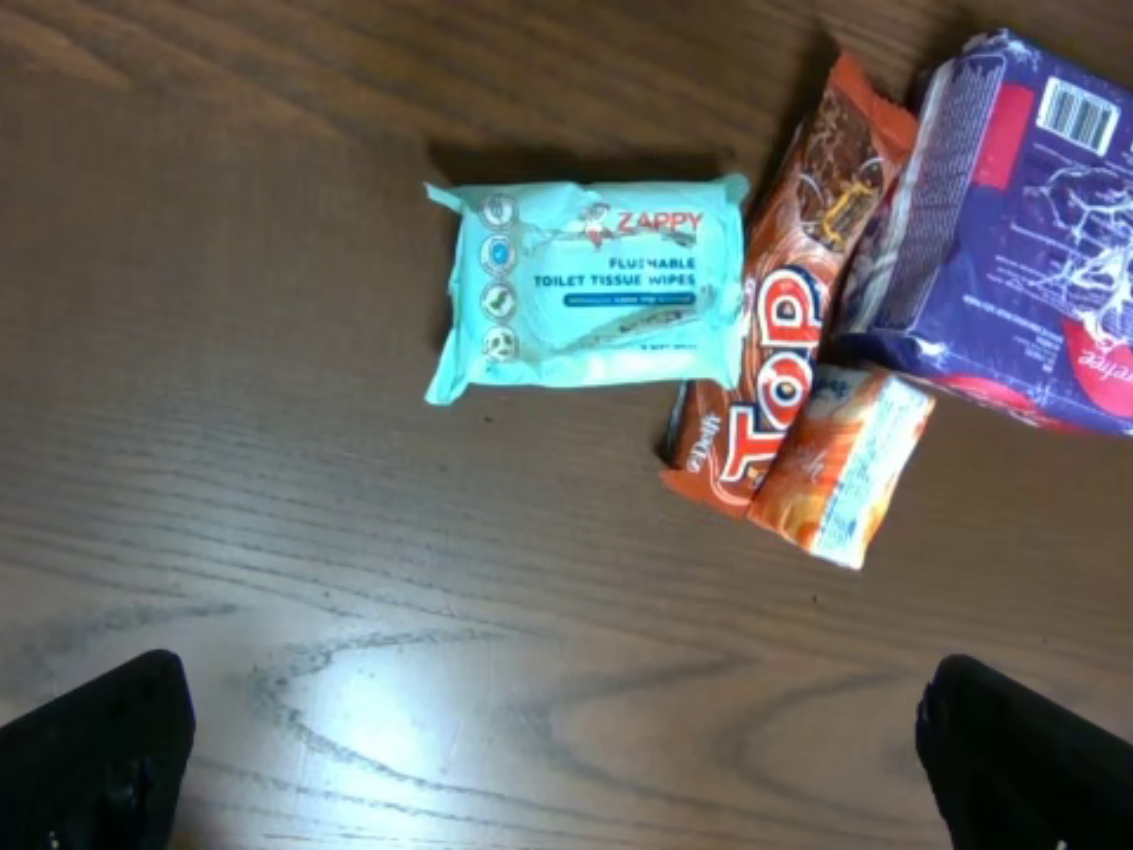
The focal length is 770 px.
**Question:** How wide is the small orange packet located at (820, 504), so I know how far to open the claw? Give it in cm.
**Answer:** Roughly 4.3 cm.

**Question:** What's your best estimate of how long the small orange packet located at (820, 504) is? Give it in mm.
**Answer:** About 72 mm.

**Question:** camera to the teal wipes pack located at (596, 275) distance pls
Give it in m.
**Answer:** It's 0.275 m away.

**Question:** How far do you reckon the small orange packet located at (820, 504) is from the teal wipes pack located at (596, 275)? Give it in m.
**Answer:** About 0.119 m apart.

